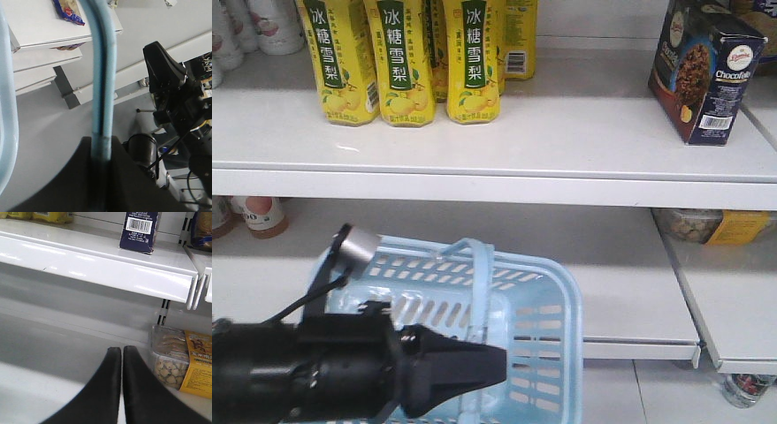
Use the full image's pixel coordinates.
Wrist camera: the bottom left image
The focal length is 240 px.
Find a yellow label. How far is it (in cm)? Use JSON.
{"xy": [203, 363], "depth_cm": 47.5}
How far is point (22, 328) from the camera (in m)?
0.663
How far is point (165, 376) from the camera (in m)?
0.522
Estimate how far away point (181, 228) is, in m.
0.557
